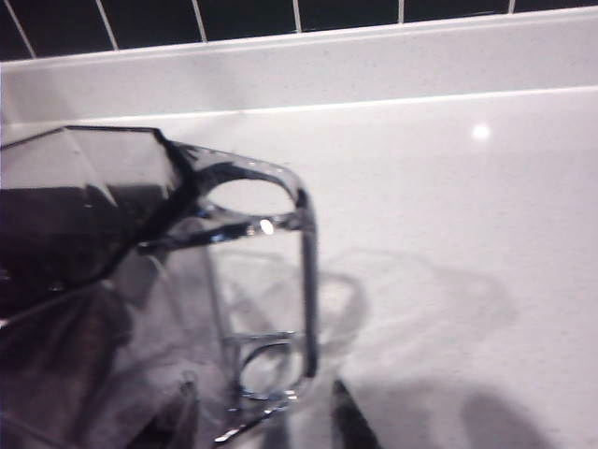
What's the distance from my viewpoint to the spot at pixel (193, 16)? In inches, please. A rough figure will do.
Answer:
About 13 in.
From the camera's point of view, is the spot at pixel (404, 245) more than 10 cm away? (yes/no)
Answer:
yes
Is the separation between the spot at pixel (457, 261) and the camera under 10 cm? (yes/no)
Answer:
no
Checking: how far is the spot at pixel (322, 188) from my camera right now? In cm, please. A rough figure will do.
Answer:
That's 27 cm.
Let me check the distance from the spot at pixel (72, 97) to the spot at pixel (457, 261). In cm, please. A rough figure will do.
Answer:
They're about 35 cm apart.
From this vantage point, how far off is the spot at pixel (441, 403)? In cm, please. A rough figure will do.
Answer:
It's 15 cm away.
